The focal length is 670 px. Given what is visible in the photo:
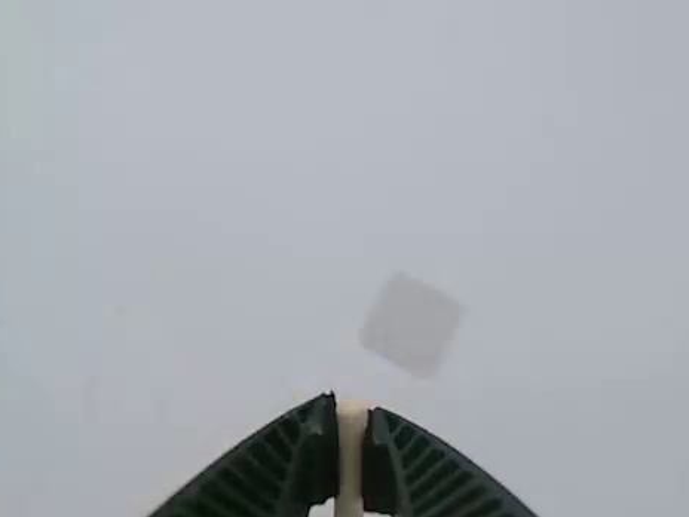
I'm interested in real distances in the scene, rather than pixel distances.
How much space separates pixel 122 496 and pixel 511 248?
31.8 cm

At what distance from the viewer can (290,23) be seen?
481 millimetres

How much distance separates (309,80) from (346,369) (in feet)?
0.669

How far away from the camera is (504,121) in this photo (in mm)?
475

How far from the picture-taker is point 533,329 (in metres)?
0.468

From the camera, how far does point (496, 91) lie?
47.7cm

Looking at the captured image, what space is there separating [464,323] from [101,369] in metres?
0.251

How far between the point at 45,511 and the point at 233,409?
0.141 metres

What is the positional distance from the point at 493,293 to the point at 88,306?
280 mm

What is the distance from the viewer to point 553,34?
18.84 inches

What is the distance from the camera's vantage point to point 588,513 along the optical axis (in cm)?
46.0

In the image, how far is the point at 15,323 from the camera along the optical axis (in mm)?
474

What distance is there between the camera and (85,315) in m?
0.473

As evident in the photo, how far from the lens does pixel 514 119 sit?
0.475m

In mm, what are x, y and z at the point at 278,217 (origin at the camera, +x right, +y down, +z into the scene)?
(-46, -28, 474)

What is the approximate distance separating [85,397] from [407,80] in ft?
1.023

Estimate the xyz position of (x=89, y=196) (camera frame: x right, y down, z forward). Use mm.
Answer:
(-173, -42, 477)

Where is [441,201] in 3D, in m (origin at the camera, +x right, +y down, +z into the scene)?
(0.069, -0.041, 0.473)
